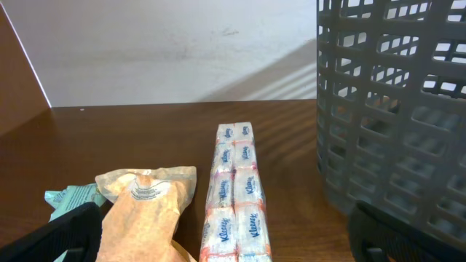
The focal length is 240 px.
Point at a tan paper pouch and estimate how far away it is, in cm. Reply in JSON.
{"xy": [142, 214], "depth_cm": 28.7}
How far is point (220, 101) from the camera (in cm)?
63.3
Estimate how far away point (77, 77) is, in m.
0.624
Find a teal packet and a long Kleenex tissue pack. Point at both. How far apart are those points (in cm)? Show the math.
Teal packet: at (68, 200), depth ~ 29.0 cm
Long Kleenex tissue pack: at (237, 196), depth ~ 24.4 cm
Difference across the image ~ 21.0 cm
Depth difference = 29.0 - 24.4 = 4.6 cm
Total distance = sqrt(difference across the image**2 + depth difference**2) = sqrt(21.0**2 + 4.6**2) = 21.5 cm
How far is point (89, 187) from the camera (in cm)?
30.5
